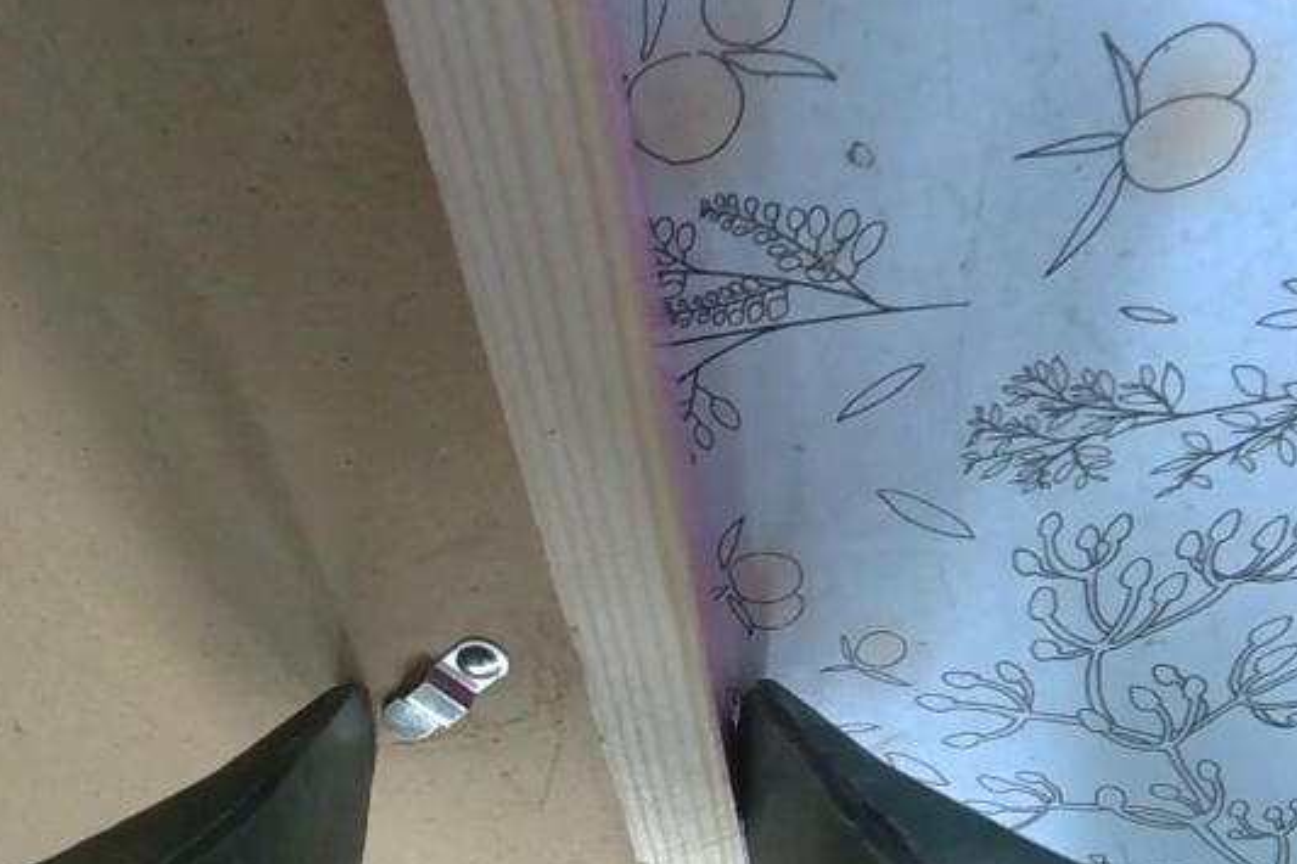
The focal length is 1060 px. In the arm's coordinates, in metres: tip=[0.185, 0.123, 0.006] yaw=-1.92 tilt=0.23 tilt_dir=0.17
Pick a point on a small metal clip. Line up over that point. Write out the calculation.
Small metal clip: at (465, 672)
Where the gripper would land: (551, 705)
Gap right in the picture ≈ -0.011 m
Gap up in the picture ≈ 0.008 m
Picture right, in the arm's axes = (cos(yaw), sin(yaw)) = (cos(-1.92), sin(-1.92)) = (-0.342, -0.940)
Picture up, in the arm's axes = (-sin(yaw), cos(yaw)) = (0.940, -0.342)
Move = gap right * picture right + gap up * picture up = -0.011 * (-0.342, -0.940) + 0.008 * (0.940, -0.342) = (0.011, 0.008) m
New position = tip + move = (0.185, 0.123) + (0.011, 0.008) = (0.196, 0.131) m
Distance to move = sqrt(0.011^2 + 0.008^2) = 0.014 m
Already lined up (within 0.02 m)? 0.014 < 0.02, so yes
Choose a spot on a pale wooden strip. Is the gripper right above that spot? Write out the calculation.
Pale wooden strip: at (492, 40)
Where the gripper would land: (551, 705)
Gap right in the picture ≈ -0.003 m
Gap up in the picture ≈ 0.087 m
Picture right, in the arm's axes = (cos(yaw), sin(yaw)) = (cos(-1.92), sin(-1.92)) = (-0.342, -0.940)
Picture up, in the arm's axes = (-sin(yaw), cos(yaw)) = (0.940, -0.342)
Move = gap right * picture right + gap up * picture up = -0.003 * (-0.342, -0.940) + 0.087 * (0.940, -0.342) = (0.083, -0.027) m
New position = tip + move = (0.185, 0.123) + (0.083, -0.027) = (0.268, 0.096) m
Distance to move = sqrt(0.083^2 + (-0.027)^2) = 0.087 m
Lined up (within 0.02 m)? 0.087 >= 0.02, so no
